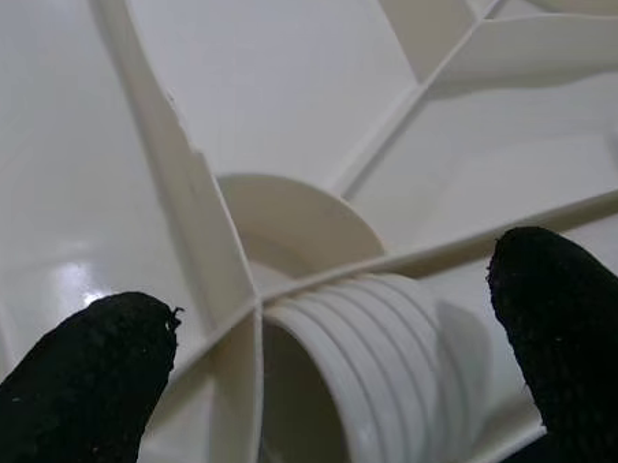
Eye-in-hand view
Between the spot at pixel 442,342 and the spot at pixel 562,317, which is further from where the shot was taken? Reply in plain English.
Answer: Of the spot at pixel 562,317 and the spot at pixel 442,342, the camera is farther from the spot at pixel 442,342.
Estimate how far from the lens the spot at pixel 187,426 is. Reply in plain English.
Answer: The distance from the camera to the spot at pixel 187,426 is 11.6 centimetres.
From this vantage point, how far off is the spot at pixel 434,379? Reply in plain English.
Answer: The z-distance from the camera to the spot at pixel 434,379 is 11.0 centimetres.
4.7 centimetres: is the spot at pixel 412,342 farther than that from the camera? (Y/N)
Answer: Y
Tell me the distance from the viewpoint to the spot at pixel 501,267. Reply in plain English.
Answer: Seen from the camera, the spot at pixel 501,267 lies at a depth of 9.8 centimetres.
Could you estimate how far the spot at pixel 300,316 is from the camera? Reply in plain English.
Answer: The spot at pixel 300,316 is at a depth of 10.7 centimetres.
Please give distance of the spot at pixel 412,342 from the spot at pixel 562,317. Reply in plain English.
Answer: The spot at pixel 562,317 lies at a distance from the spot at pixel 412,342 of about 3.7 centimetres.
